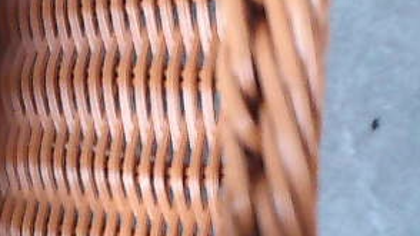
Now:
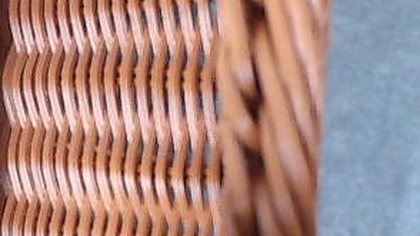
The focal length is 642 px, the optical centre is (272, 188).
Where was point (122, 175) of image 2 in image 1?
moved
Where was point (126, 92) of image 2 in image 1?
moved
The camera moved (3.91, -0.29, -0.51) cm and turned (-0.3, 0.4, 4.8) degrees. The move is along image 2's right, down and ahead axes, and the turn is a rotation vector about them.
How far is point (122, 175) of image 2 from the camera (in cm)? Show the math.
Match in image 1: it moved, so can't triangulate
Estimated depth ≈ 18.1 cm
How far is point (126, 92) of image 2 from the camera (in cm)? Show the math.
Match in image 1: it moved, so can't triangulate
Estimated depth ≈ 17.9 cm
